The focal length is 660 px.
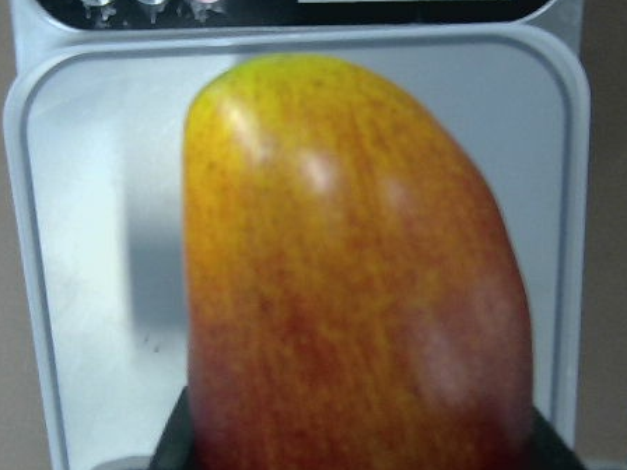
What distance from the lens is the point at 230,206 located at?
0.115 meters

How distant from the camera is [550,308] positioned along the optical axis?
17.3 centimetres

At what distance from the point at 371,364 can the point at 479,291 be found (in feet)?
0.079

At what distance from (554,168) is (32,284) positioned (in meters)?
0.137

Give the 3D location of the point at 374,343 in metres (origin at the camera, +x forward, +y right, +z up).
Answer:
(0.111, 0.010, -0.018)

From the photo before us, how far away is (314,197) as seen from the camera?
4.35 inches

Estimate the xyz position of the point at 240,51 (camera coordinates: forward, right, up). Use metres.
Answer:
(0.154, -0.017, 0.044)

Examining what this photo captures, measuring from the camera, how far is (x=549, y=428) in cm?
12.9

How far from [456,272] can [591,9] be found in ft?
0.380

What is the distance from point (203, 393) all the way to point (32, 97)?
0.287ft

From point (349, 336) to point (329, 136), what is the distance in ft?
0.113

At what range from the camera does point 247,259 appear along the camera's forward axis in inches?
4.47

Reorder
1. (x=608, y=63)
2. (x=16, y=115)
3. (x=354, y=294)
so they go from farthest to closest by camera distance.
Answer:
(x=608, y=63) > (x=16, y=115) > (x=354, y=294)

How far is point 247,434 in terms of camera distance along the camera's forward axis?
0.116m

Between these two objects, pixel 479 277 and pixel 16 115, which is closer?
pixel 479 277

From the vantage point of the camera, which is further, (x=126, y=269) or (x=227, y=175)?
(x=126, y=269)

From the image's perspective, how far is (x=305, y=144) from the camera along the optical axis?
112mm

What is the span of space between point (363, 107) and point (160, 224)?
7.1 centimetres

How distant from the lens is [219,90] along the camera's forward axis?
122mm

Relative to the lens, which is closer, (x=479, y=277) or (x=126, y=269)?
(x=479, y=277)

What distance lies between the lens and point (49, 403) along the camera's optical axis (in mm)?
180

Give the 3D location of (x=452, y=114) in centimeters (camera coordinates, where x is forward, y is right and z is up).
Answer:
(16.0, 3.4, 3.0)

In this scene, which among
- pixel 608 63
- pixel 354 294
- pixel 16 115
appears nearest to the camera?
pixel 354 294
